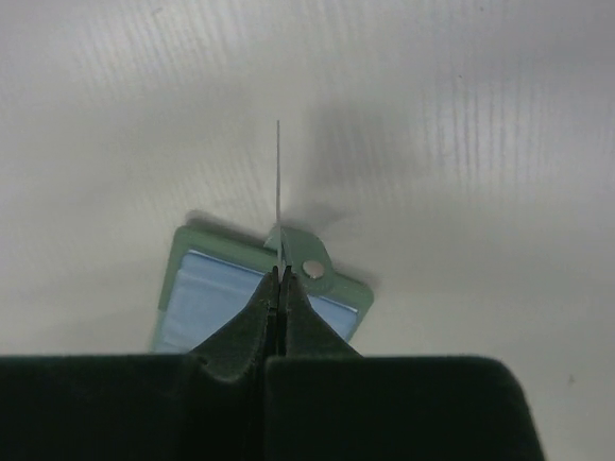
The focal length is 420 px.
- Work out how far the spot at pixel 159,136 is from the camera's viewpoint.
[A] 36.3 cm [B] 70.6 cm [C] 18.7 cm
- [C]
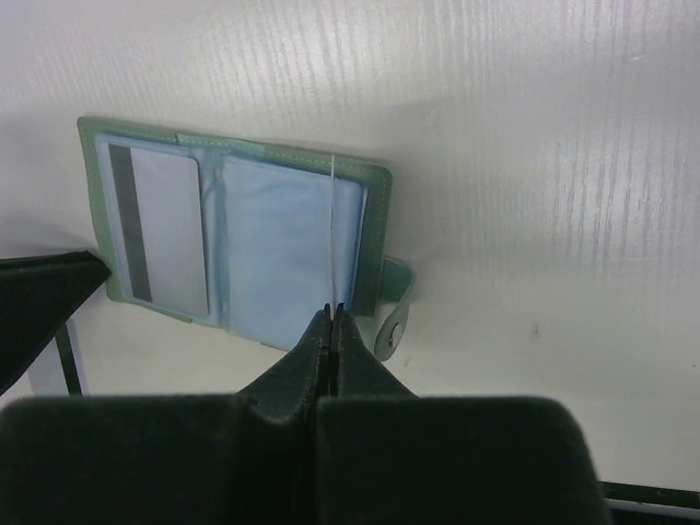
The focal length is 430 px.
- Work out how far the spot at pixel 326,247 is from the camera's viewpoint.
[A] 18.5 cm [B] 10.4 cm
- [A]
